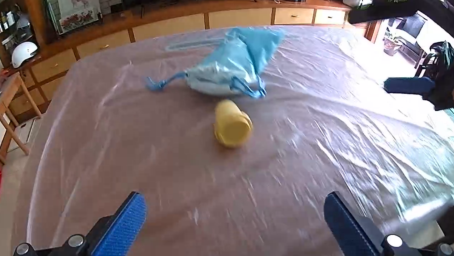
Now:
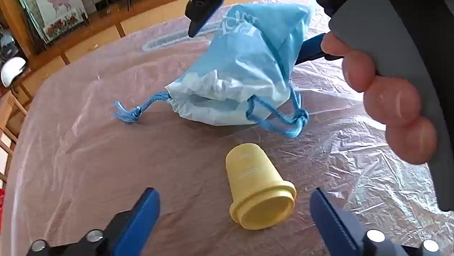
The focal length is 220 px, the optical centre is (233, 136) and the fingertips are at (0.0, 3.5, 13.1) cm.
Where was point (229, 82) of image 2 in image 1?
[223, 68]
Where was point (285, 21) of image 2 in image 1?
[261, 40]
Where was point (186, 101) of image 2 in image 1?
[195, 79]
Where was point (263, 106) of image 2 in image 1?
[240, 83]
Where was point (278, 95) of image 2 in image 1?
[250, 79]
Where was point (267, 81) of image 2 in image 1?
[244, 71]
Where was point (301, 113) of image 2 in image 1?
[260, 89]
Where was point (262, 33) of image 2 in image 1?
[247, 46]
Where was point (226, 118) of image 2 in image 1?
[218, 88]
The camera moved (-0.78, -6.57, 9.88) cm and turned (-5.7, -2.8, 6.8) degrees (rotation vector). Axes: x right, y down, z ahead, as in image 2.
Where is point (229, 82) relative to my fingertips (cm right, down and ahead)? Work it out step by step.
In image 1: (223, 68)
Lens distortion: too large to triangulate
Estimated depth ≈ 13.1 cm
Right of the camera = (x - centre x) * depth / focal length = (229 - 233) * 13.1 / 220 = -0.2 cm
Down from the camera = (y - centre y) * depth / focal length = (82 - 136) * 13.1 / 220 = -3.2 cm
From the fingertips = (right, down, depth) - fingertips = (-0.2, -3.2, 13.1) - (0.0, 3.5, 13.1) = (-0.2, -6.7, 0.0) cm
Between the fingers? no
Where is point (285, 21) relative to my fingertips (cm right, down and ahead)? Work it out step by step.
In image 1: (261, 40)
Lens distortion: too large to triangulate
Estimated depth ≈ 15.4 cm
Right of the camera ≈ 4.1 cm
Down from the camera ≈ -9.1 cm
From the fingertips = (right, down, depth) - fingertips = (4.1, -9.1, 15.4) - (0.0, 3.5, 13.1) = (4.1, -12.6, 2.3) cm
Between the fingers? no
